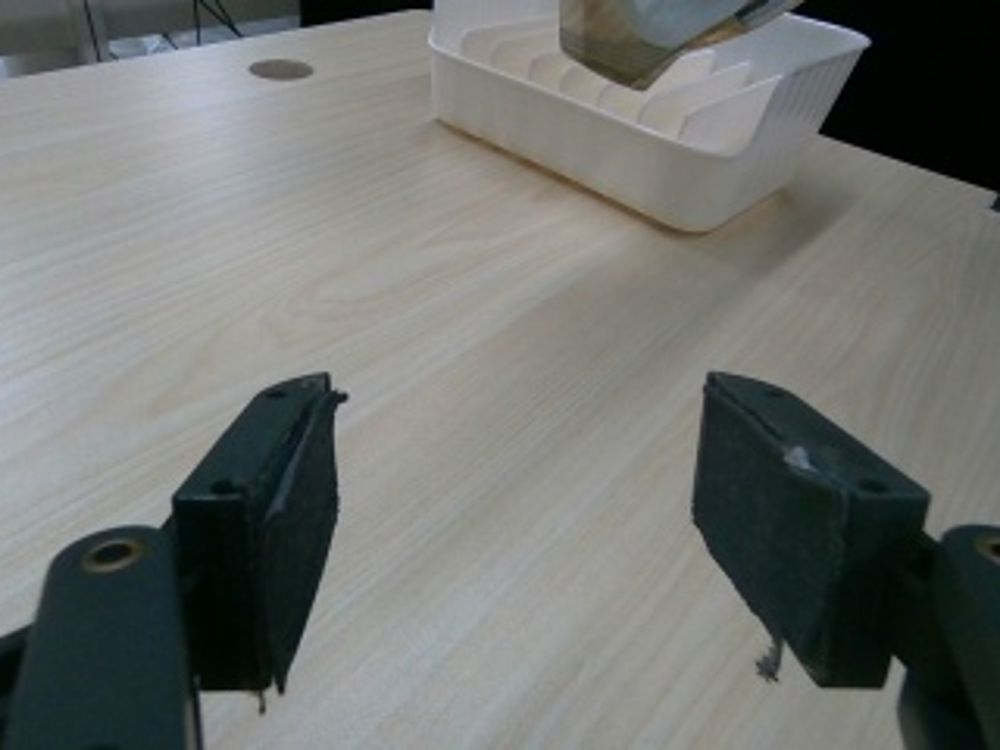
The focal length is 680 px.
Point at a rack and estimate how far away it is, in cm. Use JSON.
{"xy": [645, 132], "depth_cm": 35.0}
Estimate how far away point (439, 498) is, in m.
0.224
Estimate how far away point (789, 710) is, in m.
0.182
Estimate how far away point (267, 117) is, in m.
0.448
